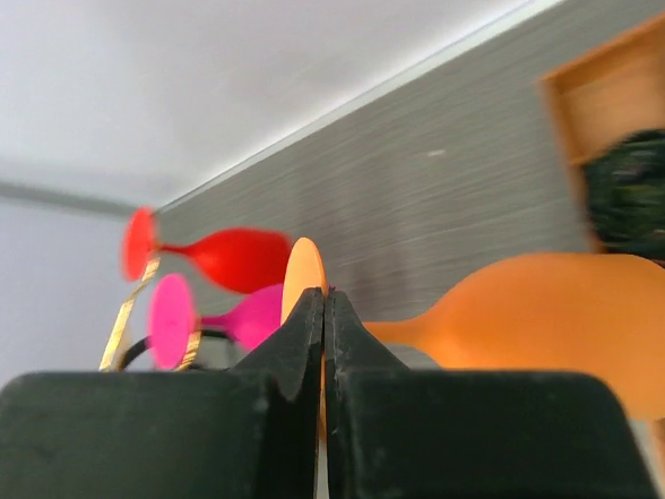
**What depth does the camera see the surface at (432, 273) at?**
0.503m

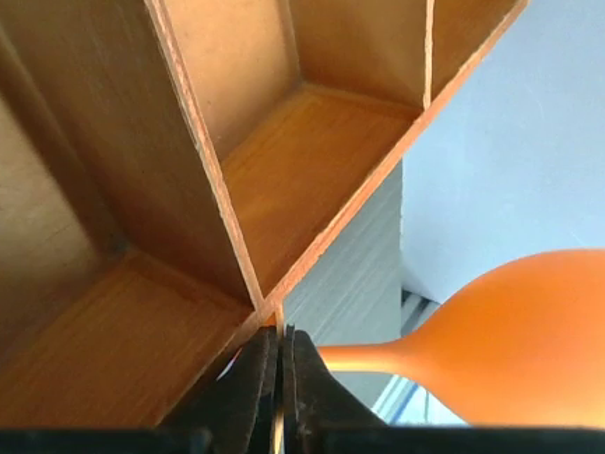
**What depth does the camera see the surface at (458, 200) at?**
0.383m

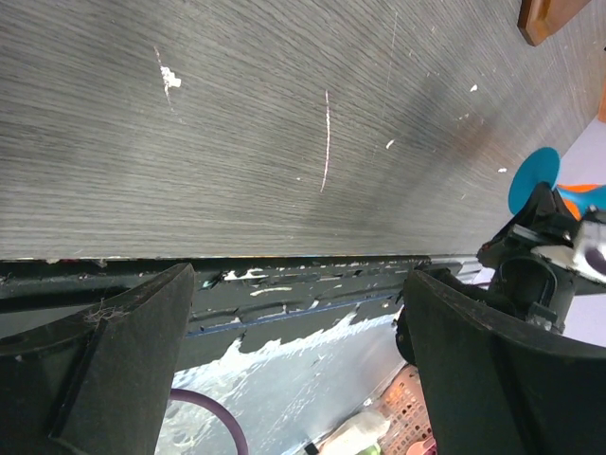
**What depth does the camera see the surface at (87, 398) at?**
0.076m

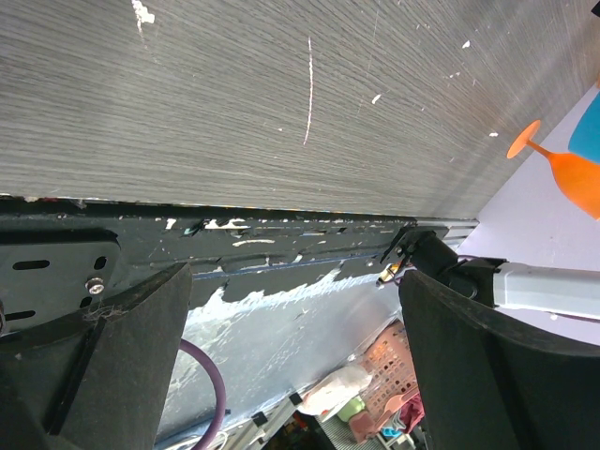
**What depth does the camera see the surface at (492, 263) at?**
0.533m

